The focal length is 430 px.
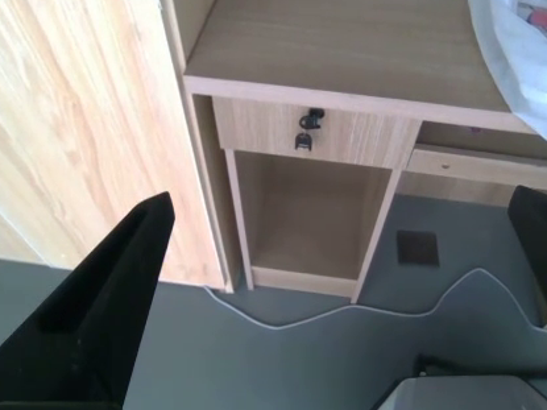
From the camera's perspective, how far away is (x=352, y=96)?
561mm

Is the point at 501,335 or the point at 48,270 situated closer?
the point at 501,335

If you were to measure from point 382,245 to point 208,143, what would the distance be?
0.70m

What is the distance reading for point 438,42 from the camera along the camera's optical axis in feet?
2.06

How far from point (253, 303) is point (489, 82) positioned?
788 millimetres

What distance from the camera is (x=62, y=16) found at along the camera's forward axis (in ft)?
1.78

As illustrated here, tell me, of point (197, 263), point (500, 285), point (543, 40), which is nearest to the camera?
point (543, 40)

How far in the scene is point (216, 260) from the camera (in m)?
0.97

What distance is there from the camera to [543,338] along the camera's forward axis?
1.06 meters

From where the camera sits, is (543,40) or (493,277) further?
(493,277)

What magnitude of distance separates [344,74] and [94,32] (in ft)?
1.05

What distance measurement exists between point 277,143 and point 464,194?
844mm

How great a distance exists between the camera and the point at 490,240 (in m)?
1.24

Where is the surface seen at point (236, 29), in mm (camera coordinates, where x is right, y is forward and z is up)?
(-52, 641, 253)

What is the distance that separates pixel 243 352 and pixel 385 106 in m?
0.74

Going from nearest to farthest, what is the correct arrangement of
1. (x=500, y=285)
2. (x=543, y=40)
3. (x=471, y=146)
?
(x=543, y=40), (x=471, y=146), (x=500, y=285)

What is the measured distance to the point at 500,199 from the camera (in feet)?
4.17

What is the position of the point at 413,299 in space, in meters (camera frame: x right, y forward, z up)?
(0.377, 1.134, -0.257)

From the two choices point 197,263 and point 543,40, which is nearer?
point 543,40

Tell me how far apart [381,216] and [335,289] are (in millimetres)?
350

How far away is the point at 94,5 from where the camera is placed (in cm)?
52.2

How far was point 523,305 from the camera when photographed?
43.95 inches

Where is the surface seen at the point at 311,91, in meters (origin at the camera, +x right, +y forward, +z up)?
(0.050, 0.564, 0.146)
